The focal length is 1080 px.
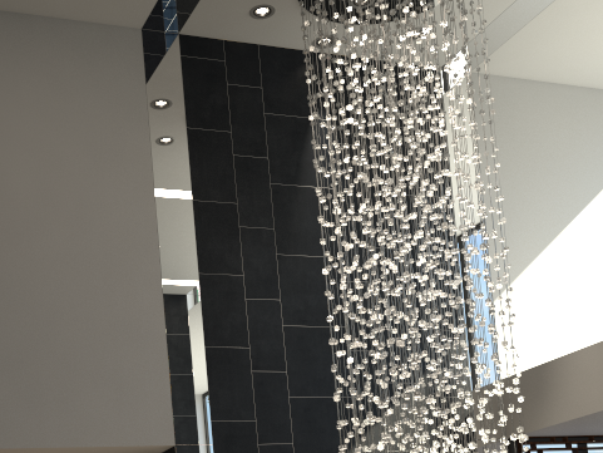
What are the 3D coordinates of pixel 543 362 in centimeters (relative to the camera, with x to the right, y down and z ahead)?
(206, 113, 949)

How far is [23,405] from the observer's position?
24.2 feet

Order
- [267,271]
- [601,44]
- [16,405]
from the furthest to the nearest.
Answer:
[601,44] → [267,271] → [16,405]

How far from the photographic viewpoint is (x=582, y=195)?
1026cm

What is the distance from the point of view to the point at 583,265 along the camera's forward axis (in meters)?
10.0

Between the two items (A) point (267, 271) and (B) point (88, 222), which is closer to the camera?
(B) point (88, 222)

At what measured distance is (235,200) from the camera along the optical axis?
342 inches

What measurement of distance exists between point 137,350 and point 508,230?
3.57 m

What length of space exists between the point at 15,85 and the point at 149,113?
1.00 meters

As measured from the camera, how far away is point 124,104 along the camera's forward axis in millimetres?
8537

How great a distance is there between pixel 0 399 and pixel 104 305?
3.46 feet

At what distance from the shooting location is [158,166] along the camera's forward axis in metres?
8.48

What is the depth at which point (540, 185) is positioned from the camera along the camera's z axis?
10078 mm

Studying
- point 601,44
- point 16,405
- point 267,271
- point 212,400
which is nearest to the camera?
point 16,405

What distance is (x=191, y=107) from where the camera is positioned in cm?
878

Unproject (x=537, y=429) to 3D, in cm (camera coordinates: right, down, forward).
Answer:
(189, 158, 873)

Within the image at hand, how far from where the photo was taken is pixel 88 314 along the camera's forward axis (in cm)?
782

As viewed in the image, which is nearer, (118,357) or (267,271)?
(118,357)

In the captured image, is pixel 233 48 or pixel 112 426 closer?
pixel 112 426

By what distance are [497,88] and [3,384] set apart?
511 cm

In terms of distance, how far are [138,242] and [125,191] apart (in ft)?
1.27

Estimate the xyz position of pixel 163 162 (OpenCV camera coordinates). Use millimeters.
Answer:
(-1031, -459, 8511)

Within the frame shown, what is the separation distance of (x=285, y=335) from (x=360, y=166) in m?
1.34
